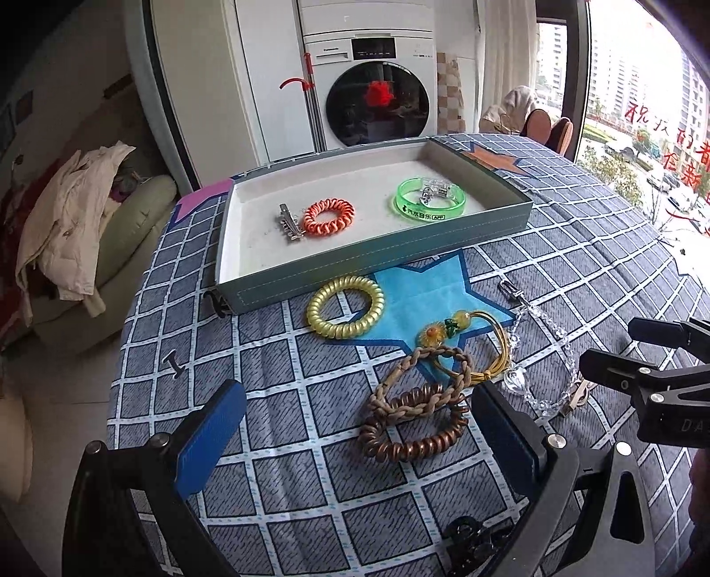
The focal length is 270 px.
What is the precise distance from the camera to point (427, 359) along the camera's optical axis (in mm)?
166

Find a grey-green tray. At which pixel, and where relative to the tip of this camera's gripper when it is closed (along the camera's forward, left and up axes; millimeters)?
(377, 266), offset (85, -16, 64)

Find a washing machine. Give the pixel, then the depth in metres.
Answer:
(377, 93), 0.982 metres

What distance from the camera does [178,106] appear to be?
62.4cm

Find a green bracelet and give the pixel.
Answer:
(429, 200)

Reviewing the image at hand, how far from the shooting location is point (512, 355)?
159 mm

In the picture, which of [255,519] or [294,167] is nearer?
[255,519]

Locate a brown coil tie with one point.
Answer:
(413, 440)

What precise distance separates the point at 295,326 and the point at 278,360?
2.9 cm

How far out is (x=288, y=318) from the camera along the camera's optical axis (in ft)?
0.654

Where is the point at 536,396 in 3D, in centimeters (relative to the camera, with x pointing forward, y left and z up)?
(13.9, -11.2, -5.8)

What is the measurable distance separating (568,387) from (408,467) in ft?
0.381

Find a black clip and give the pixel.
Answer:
[471, 542]

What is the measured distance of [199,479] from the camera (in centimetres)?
6.2

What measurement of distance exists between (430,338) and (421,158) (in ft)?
1.033

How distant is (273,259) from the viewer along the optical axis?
24.1cm

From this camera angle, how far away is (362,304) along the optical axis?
201mm

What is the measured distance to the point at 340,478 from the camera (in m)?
0.125

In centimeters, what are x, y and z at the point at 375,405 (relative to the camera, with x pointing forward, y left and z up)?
(14.5, -0.9, -5.6)

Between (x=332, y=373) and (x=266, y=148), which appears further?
(x=266, y=148)

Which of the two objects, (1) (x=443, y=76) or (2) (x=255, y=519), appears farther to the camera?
(1) (x=443, y=76)

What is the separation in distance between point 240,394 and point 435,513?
113 mm

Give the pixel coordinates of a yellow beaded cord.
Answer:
(488,346)
